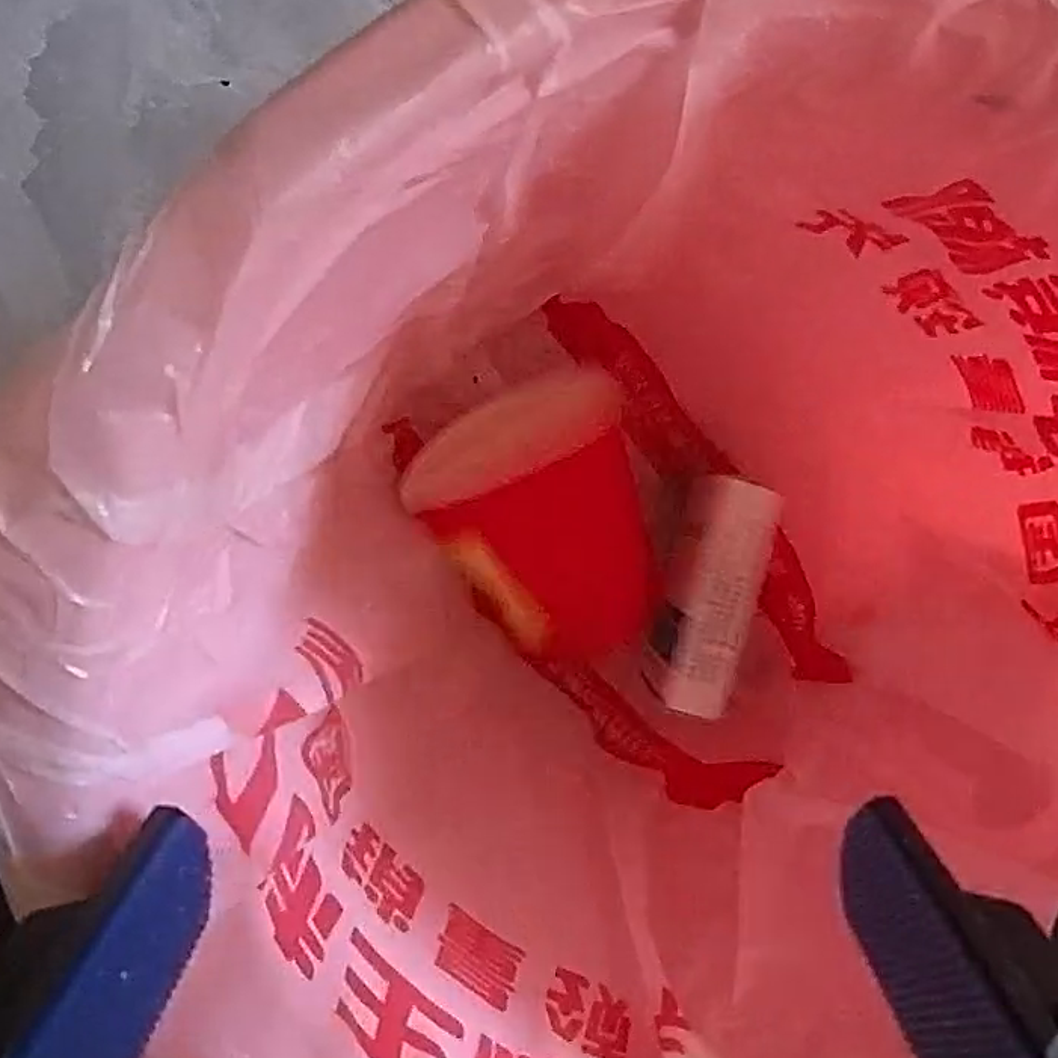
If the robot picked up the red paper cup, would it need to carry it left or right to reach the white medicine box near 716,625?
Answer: right
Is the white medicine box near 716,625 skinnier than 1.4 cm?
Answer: Nope.
